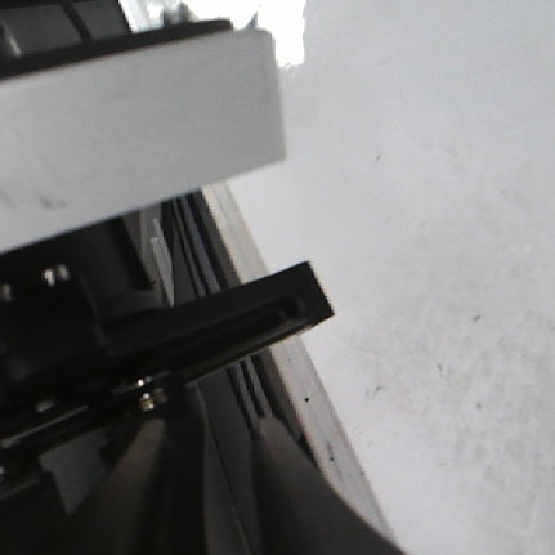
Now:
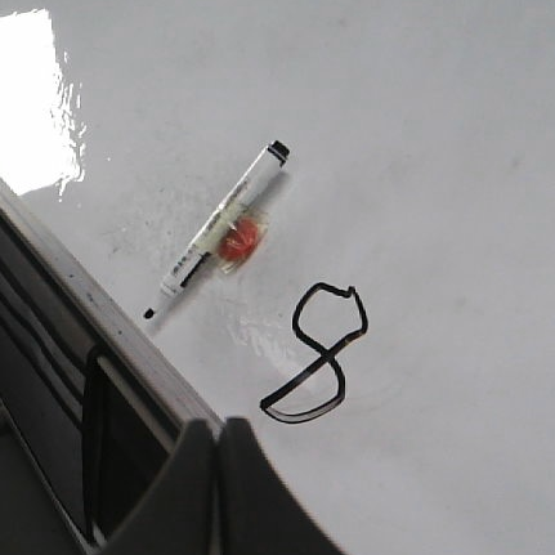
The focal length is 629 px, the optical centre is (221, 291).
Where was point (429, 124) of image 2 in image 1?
out of view
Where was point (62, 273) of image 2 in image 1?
[293, 390]
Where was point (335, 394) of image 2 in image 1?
out of view
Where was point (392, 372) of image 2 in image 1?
out of view
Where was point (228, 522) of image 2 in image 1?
on the gripper
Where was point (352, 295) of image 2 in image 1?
out of view
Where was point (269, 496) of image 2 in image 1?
on the gripper
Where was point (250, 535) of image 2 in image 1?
on the gripper
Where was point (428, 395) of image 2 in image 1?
out of view
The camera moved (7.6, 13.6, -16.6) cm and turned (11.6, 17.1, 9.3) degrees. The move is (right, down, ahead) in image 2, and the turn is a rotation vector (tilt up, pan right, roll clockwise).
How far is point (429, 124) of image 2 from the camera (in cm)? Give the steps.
In image 1: out of view, so can't triangulate
Depth ≈ 36.0 cm
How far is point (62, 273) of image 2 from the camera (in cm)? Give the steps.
In image 1: (293, 390)
Lens distortion: small
With the camera's turn undone = (293, 390) rotated by (-11.6, -17.1, -9.3) degrees = (130, 530)
Parallax in y = 530 − 273 = 257 px
Pixels from centre = 530 − 291 = 239 px
Depth = (focal length × move down − pixels from centre × move ahead) / parallax = (629 × 13.6 − 239 × (-16.6)) / 257 = (8554.4 − (-3967.4)) / 257 = 12521.8 / 257 = 48.7 cm
